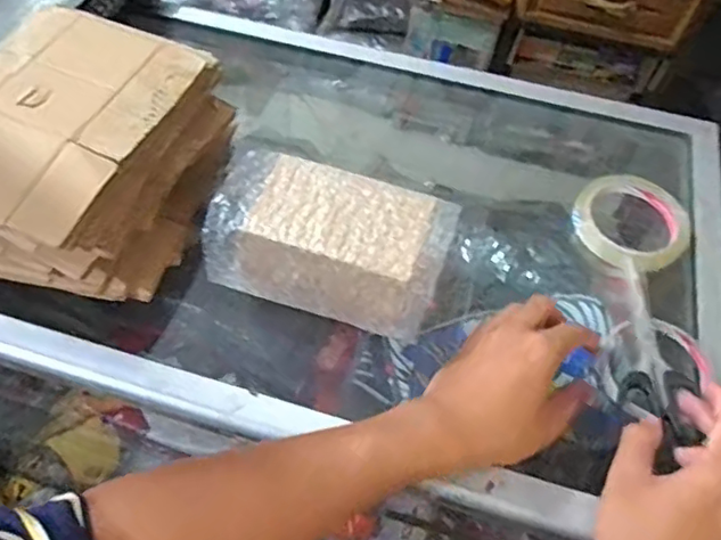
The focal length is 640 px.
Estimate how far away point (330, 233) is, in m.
0.458
